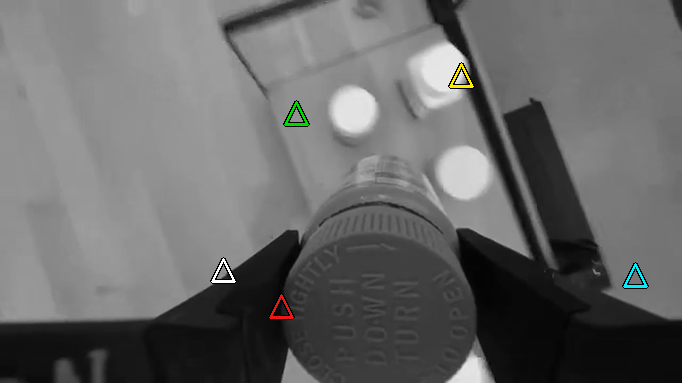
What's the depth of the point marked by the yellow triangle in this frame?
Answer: 28 centimeters from the camera.
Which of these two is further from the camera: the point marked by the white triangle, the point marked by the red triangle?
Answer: The point marked by the white triangle sits farther back.
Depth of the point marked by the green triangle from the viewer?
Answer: Roughly 36 centimeters from the viewpoint.
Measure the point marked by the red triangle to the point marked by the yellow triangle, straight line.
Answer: Roughly 26 centimeters in a straight line.
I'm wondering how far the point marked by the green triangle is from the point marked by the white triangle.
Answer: They're about 20 centimeters apart.
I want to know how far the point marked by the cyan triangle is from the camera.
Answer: Maybe 122 centimeters.
